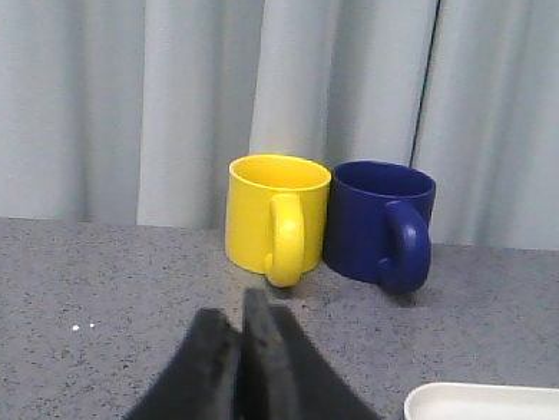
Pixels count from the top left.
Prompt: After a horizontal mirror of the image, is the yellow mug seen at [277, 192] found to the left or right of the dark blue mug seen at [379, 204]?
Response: right

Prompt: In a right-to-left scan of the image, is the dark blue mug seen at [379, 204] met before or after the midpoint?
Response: before

